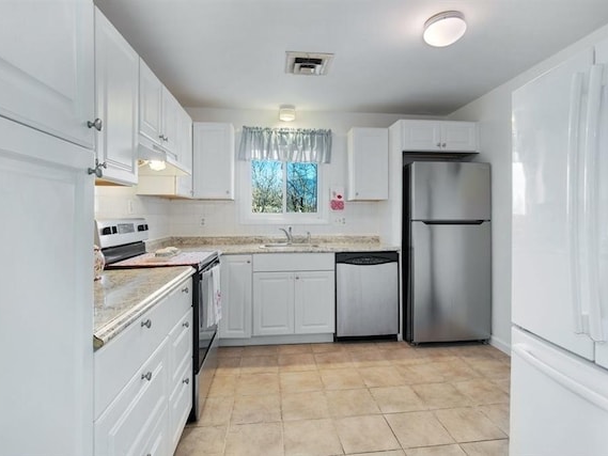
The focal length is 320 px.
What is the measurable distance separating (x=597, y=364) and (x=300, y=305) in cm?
233

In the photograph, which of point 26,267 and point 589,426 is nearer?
point 26,267

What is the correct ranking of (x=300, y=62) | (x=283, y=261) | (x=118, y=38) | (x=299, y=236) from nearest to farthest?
1. (x=118, y=38)
2. (x=300, y=62)
3. (x=283, y=261)
4. (x=299, y=236)

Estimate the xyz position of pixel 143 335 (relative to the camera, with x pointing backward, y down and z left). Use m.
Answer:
(-1.19, 0.40, 0.60)

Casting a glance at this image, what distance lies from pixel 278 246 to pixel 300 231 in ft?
1.20

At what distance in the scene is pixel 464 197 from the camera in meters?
3.01

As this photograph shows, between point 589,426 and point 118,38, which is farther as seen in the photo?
point 118,38

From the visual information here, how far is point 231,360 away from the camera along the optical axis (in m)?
2.77

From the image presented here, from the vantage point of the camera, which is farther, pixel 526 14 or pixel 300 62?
pixel 300 62

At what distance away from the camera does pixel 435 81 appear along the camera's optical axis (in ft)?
9.42

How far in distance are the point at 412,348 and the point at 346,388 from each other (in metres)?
1.02

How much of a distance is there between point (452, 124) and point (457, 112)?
1.91 ft

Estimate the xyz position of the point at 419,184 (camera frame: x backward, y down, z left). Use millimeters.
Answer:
(-2986, -408, -1075)

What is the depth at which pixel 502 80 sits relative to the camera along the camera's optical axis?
9.33 ft

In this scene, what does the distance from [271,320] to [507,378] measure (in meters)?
1.97

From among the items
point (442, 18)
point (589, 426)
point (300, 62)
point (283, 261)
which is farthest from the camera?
point (283, 261)

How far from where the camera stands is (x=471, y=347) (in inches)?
119

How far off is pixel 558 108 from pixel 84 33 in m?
1.46

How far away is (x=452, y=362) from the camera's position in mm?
2715

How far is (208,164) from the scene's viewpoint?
3270mm

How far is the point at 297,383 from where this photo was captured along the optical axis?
236 centimetres

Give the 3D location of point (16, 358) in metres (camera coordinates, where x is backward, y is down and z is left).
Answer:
(-0.57, 0.23, 0.51)

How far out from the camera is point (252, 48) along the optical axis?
2.29 m
